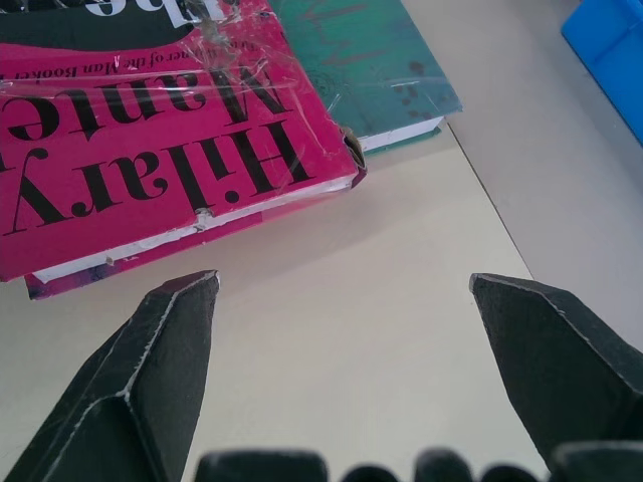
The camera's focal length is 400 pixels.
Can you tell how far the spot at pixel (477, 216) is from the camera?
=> 11.0 inches or so.
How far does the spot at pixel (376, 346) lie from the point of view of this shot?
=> About 8.9 inches.
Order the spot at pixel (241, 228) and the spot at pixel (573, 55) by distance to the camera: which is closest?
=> I'd say the spot at pixel (241, 228).
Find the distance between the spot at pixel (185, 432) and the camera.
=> Estimated at 3.0 inches.
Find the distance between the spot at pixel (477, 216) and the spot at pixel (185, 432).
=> About 10.0 inches.
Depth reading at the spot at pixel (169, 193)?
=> The depth is 6.7 inches.
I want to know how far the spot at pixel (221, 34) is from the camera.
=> It's 8.3 inches away.
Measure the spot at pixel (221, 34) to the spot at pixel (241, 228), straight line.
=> Somewhere around 4.2 inches.
